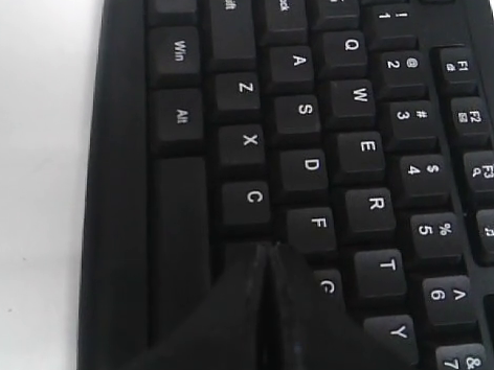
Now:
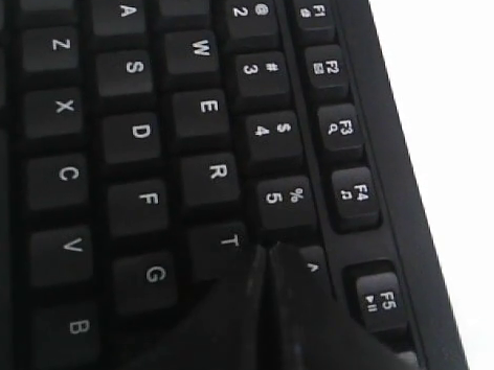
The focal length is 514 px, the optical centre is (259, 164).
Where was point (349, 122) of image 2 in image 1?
[491, 167]
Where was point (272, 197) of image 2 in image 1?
[424, 229]
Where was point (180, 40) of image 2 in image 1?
[343, 87]
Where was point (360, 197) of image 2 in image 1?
out of view
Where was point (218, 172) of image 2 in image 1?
[376, 204]
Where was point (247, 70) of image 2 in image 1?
[400, 116]
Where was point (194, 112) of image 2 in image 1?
[355, 150]
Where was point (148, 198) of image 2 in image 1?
[318, 222]
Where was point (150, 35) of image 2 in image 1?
[316, 81]
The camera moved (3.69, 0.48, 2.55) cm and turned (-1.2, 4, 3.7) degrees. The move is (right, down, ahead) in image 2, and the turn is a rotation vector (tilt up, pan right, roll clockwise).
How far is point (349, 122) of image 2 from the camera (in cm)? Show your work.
In image 1: (491, 167)
Lens distortion: small
Without the rotation = (491, 167) rotated by (1.2, -4, -3.7) degrees = (449, 143)
Shift in x = 449 - 349 = 100 px
Pixels from centre = 449 - 259 = 190 px
Depth = (focal length * move right - pixels from centre * move ahead) / shift = (514 * 3.69 - 190 * 2.55) / 100 = (1896.66 - 484.5) / 100 = 1412.16 / 100 = 14.1 cm
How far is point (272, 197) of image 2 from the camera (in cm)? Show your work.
In image 1: (424, 229)
Lens distortion: small
Without the rotation = (424, 229) rotated by (1.2, -4, -3.7) degrees = (388, 208)
Shift in x = 388 - 272 = 116 px
Pixels from centre = 388 - 259 = 129 px
Depth = (focal length * move right - pixels from centre * move ahead) / shift = (514 * 3.69 - 129 * 2.55) / 116 = (1896.66 - 328.95) / 116 = 1567.71 / 116 = 13.5 cm
